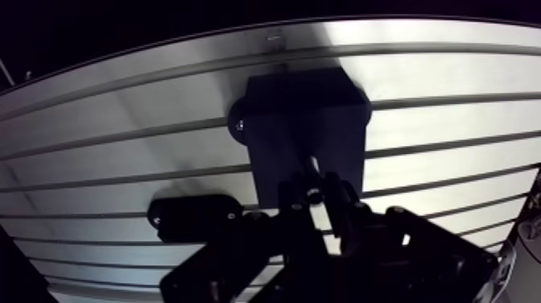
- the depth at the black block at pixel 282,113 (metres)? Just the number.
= 0.178
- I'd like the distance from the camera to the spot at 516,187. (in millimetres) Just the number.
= 296
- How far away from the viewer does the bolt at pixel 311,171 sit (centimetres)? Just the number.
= 18.4
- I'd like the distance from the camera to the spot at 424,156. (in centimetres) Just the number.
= 27.4
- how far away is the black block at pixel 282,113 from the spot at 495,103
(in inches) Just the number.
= 9.1
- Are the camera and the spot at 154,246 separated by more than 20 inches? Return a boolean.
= false
